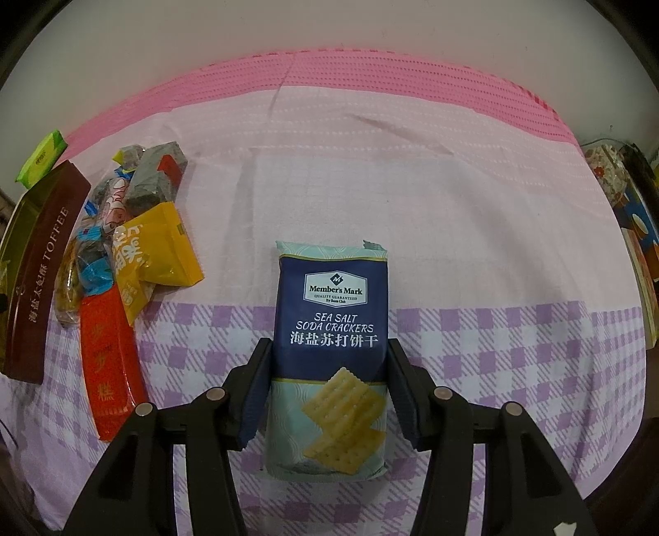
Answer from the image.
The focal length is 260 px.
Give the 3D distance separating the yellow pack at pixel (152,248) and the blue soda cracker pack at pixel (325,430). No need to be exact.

Just about 128 mm.

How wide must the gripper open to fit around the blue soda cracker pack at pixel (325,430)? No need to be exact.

I'd say 48 mm.

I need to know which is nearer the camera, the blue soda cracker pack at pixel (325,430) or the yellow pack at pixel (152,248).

Looks like the blue soda cracker pack.

